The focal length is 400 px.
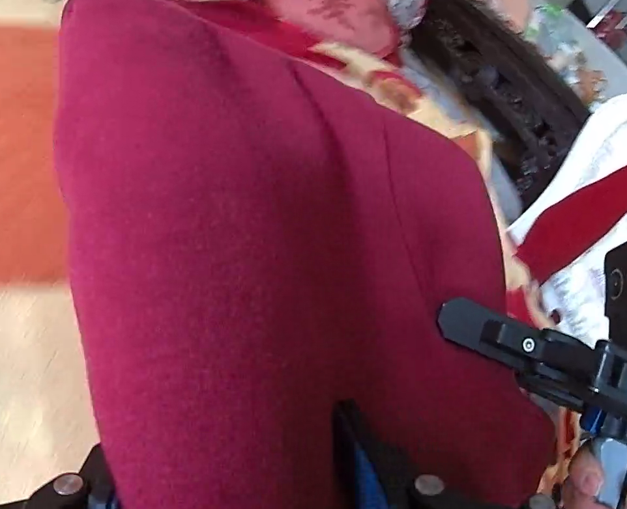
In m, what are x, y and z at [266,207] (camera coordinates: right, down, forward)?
(-0.011, -0.011, 0.097)

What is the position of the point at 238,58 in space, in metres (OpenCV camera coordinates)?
(-0.024, -0.072, 0.132)

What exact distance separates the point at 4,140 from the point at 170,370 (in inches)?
9.38

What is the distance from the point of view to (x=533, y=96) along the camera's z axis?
3.140 ft

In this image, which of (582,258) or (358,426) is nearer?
(358,426)

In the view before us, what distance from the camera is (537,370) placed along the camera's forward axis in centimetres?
13.2

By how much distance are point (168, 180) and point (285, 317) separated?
41mm

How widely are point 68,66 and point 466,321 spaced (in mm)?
160

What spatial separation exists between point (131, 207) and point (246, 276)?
0.096 ft

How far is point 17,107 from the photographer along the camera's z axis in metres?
0.206

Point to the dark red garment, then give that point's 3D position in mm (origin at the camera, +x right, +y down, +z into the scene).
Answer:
(261,222), at (-12, -8, 94)

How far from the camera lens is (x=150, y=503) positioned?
0.205ft

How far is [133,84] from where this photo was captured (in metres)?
0.090

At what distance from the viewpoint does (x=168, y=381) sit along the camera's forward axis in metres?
0.070

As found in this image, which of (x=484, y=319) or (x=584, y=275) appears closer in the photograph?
(x=484, y=319)

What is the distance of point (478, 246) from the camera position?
0.168 meters

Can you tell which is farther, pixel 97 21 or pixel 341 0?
pixel 341 0

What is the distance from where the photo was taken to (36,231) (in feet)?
0.643
